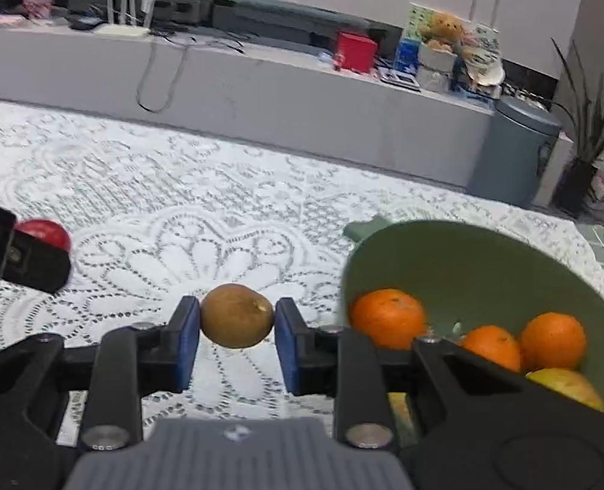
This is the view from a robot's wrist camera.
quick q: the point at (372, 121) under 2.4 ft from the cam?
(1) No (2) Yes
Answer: 1
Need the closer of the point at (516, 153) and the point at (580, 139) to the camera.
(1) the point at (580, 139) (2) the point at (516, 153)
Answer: 2
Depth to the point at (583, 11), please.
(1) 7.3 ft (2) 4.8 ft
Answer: 2
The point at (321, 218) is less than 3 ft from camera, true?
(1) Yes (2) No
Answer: 1
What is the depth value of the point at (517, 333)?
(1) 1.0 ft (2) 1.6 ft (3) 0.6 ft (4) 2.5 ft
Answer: 1
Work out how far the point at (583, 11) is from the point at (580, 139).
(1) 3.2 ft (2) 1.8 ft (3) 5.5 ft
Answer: 2
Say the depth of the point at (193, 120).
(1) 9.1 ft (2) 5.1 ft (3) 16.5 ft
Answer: 2
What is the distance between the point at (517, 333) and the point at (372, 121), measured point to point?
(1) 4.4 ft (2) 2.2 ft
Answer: 1
